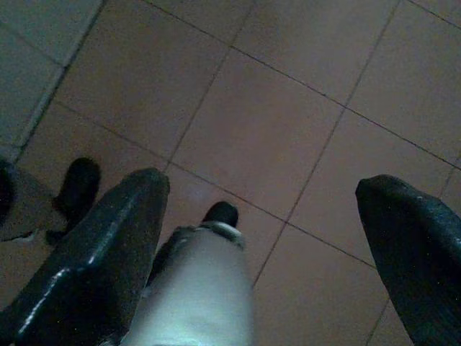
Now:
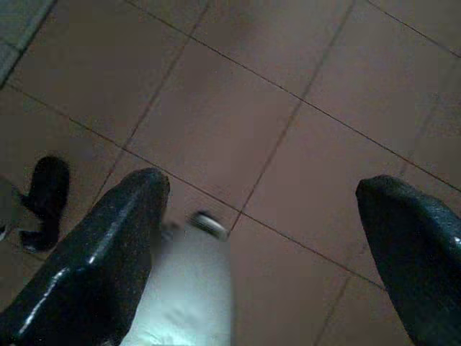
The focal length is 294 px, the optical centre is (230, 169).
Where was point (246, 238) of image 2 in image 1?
[291, 248]
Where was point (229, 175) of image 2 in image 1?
[273, 186]
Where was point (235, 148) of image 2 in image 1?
[278, 158]
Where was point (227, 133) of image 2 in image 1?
[270, 143]
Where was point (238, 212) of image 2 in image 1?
[283, 221]
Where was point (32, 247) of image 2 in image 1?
hidden
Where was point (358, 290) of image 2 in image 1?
hidden
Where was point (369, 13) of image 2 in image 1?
[414, 12]
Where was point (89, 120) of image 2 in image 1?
[134, 134]
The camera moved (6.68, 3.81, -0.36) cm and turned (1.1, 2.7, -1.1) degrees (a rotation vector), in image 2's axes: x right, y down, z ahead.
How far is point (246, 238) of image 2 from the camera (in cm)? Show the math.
Match in image 1: (291, 248)
Lens distortion: small
With the camera's turn undone = (291, 248) rotated by (-1.1, -2.7, 1.1) degrees = (275, 254)
Parallax in x = 275 − 246 = 29 px
Pixels from centre = 275 − 230 = 45 px
Depth = (focal length × move right − pixels from centre × move ahead) / parallax = (294 × 6.68 − 45 × (-0.36)) / 29 = (1963.92 − (-16.2)) / 29 = 1980.12 / 29 = 68.3 cm
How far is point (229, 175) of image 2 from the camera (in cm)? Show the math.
Match in image 1: (273, 186)
Lens distortion: small
With the camera's turn undone = (273, 186) rotated by (-1.1, -2.7, 1.1) degrees = (259, 192)
Parallax in x = 259 − 229 = 30 px
Pixels from centre = 259 − 230 = 29 px
Depth = (focal length × move right − pixels from centre × move ahead) / parallax = (294 × 6.68 − 29 × (-0.36)) / 30 = (1963.92 − (-10.44)) / 30 = 1974.36 / 30 = 65.8 cm
